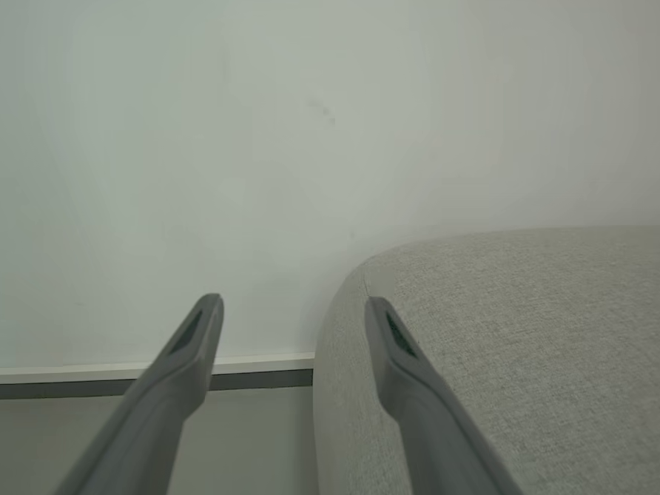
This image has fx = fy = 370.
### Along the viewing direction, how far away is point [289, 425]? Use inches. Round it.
21 in

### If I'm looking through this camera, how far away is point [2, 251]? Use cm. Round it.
43 cm

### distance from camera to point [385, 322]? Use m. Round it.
0.09 m

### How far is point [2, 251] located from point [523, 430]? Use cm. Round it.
59 cm

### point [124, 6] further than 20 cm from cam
yes

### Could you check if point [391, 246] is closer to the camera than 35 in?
yes

